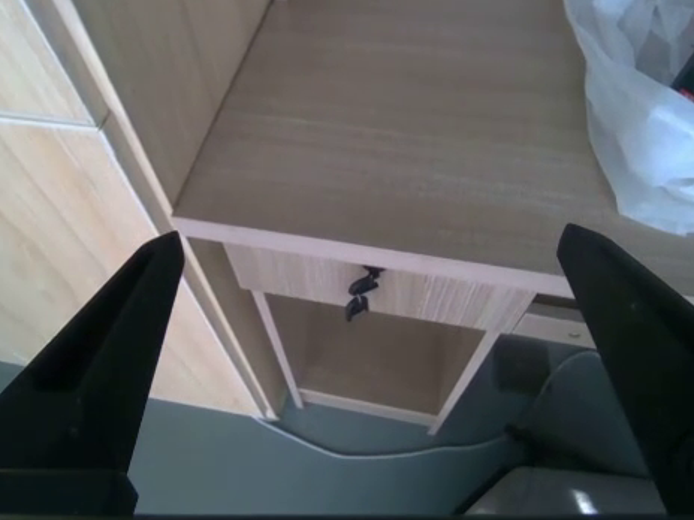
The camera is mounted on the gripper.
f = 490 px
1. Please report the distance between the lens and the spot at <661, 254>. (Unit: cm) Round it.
approximately 38cm
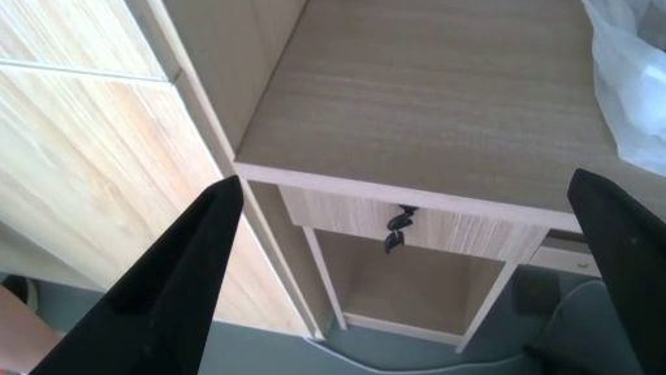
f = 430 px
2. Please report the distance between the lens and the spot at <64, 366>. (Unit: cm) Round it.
approximately 7cm
